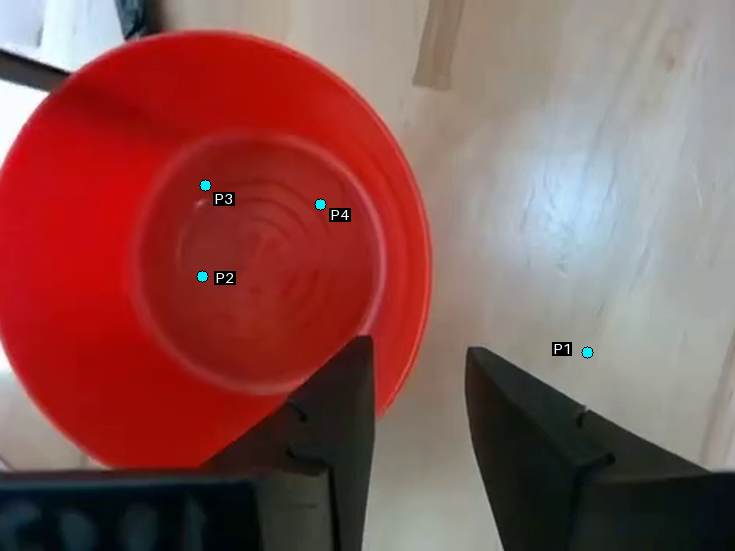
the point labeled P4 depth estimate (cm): 16.3
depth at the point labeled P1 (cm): 16.6
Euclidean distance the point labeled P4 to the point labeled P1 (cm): 10.3
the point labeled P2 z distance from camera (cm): 16.5
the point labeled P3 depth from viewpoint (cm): 16.1
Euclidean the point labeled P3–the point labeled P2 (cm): 3.0
